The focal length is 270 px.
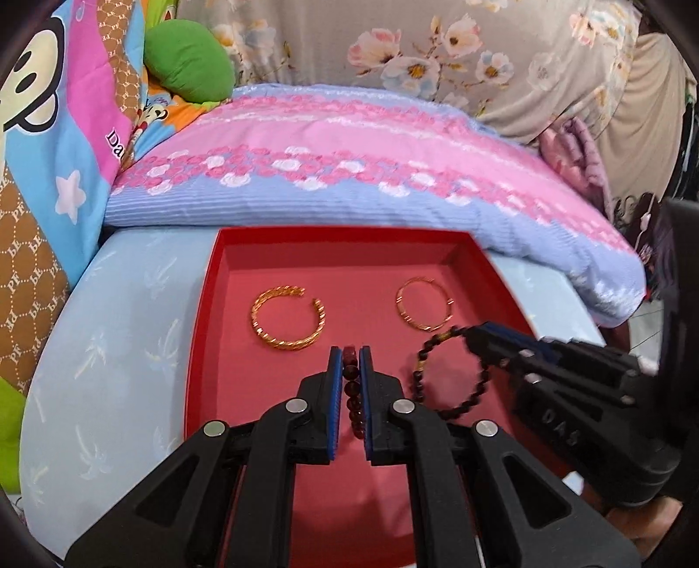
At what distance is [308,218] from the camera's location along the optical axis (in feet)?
0.902

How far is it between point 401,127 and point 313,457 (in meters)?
0.677

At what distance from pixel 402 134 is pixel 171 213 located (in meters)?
0.488

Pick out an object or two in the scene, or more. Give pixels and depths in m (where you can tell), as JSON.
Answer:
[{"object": "red tray", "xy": [205, 350], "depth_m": 0.150}, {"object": "thin gold bangle", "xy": [424, 305]}, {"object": "twisted open gold bangle", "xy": [287, 322]}, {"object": "dark red bead bracelet", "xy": [352, 402]}]

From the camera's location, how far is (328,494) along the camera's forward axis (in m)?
0.127

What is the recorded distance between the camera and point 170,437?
13.0 cm

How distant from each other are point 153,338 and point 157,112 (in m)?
0.492

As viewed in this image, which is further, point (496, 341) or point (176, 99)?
point (176, 99)

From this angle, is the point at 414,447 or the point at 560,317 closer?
the point at 414,447

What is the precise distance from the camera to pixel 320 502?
0.122m

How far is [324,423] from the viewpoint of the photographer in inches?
2.97

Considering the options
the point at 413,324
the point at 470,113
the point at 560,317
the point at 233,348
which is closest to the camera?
the point at 233,348

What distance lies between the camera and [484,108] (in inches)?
32.91

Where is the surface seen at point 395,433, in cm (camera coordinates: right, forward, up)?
(1.4, 7.1, -4.5)

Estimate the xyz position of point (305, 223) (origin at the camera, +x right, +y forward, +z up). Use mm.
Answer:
(-47, 277, 64)

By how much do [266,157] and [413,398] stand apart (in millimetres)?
344

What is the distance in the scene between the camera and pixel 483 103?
819 mm

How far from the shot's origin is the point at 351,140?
0.431 metres
